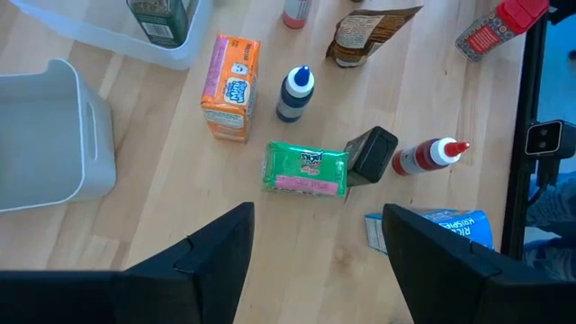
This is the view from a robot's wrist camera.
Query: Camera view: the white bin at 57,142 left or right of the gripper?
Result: left
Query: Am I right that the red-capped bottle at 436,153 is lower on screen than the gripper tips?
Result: no
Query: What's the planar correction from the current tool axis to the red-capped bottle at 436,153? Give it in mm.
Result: 142 mm right, then 37 mm down
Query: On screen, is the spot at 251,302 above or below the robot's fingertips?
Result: below
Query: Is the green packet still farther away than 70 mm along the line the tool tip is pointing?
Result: yes
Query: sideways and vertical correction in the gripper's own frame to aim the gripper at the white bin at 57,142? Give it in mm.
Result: 283 mm left, then 35 mm down
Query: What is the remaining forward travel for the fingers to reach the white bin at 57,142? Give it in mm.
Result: roughly 227 mm
